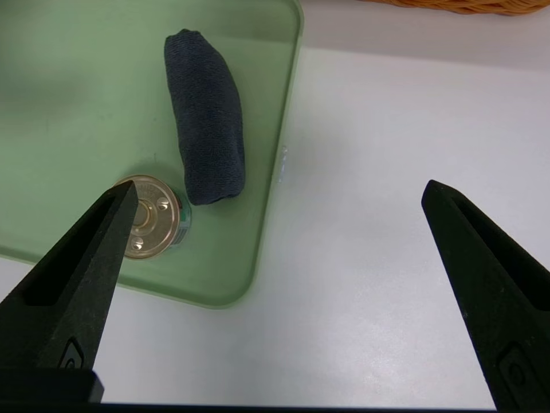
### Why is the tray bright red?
It isn't red; it's green.

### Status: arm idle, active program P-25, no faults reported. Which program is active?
The active program is P-25.

### Which is farther from the spot the photo was taken from, the spot at (283,88) or the spot at (220,77)?
the spot at (283,88)

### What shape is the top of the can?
The top of the can is round.

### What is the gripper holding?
The gripper isn't holding anything.

